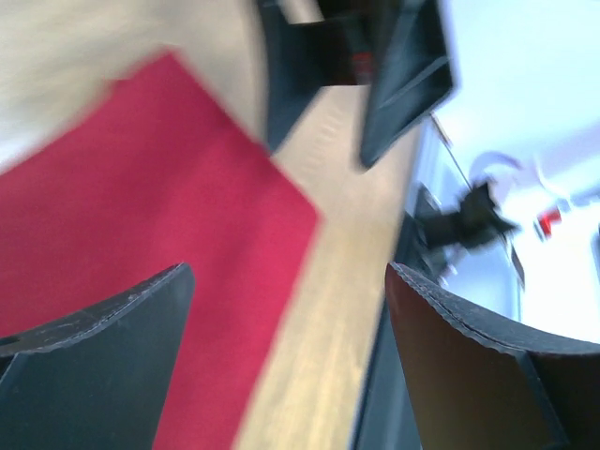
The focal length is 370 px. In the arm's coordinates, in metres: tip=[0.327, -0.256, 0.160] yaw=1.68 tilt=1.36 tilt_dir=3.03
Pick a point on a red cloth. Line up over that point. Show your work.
Red cloth: pixel (123, 207)
Where the gripper would land: (136, 312)
Gap right in the picture ≈ -0.022 m
Gap up in the picture ≈ 0.070 m
Picture right, in the arm's axes = (cos(yaw), sin(yaw)) = (cos(1.68), sin(1.68)) = (-0.109, 0.994)
Picture up, in the arm's axes = (-sin(yaw), cos(yaw)) = (-0.994, -0.109)
Move = gap right × picture right + gap up × picture up = -0.022 × (-0.109, 0.994) + 0.070 × (-0.994, -0.109) = (-0.067, -0.029) m
Target = tip + move = (0.327, -0.256) + (-0.067, -0.029) = (0.260, -0.285) m
Distance to move = √((-0.067)² + (-0.029)²) = 0.073 m
Lined up before the move (within 0.02 m)? 0.073 ≥ 0.02, so no
